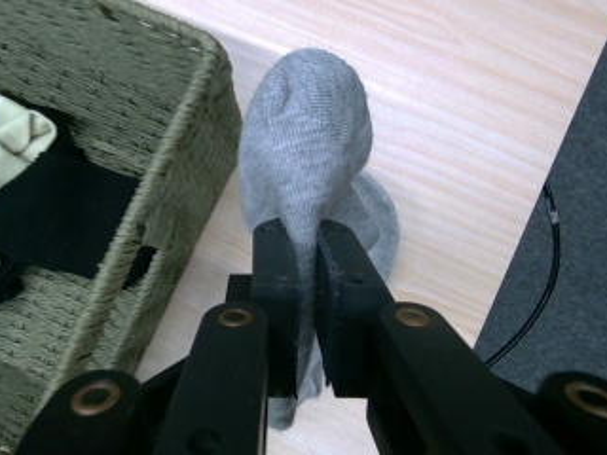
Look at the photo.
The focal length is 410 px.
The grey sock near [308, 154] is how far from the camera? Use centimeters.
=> ~10.2 cm
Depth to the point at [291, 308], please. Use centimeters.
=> ~7.9 cm
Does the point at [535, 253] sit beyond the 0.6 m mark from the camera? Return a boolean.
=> True
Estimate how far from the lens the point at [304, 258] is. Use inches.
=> ~4.1 in
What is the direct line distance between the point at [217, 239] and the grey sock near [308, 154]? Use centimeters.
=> ~18.6 cm
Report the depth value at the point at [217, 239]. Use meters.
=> ~0.276 m
